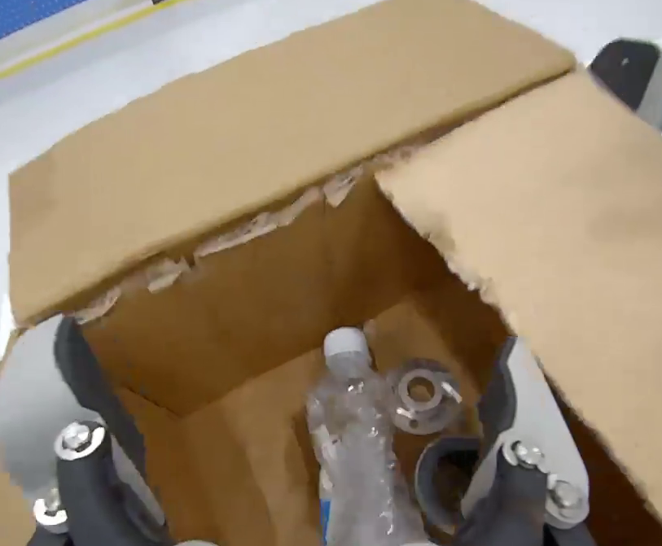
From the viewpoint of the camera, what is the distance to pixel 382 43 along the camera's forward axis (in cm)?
24.1

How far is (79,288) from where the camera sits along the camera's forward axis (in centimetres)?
16.4

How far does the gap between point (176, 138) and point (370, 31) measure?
0.134 meters

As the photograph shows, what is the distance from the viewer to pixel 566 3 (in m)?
1.773

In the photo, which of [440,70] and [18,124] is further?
[18,124]

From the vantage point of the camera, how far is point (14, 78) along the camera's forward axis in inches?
81.81

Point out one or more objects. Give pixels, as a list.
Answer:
- round metal flange (423, 395)

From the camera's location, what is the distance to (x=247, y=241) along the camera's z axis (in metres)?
0.189

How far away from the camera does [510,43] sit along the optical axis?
0.747 ft

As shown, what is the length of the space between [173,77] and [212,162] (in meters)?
1.954

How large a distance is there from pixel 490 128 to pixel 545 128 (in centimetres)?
2.6

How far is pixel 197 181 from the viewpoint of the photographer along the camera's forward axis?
0.193m

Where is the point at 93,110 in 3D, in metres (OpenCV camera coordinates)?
(-1.090, -0.751, 1.789)

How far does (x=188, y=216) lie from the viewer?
0.181 metres

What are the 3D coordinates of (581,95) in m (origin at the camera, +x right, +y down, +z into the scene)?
(0.127, -0.090, 0.211)

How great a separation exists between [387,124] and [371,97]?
0.024 metres
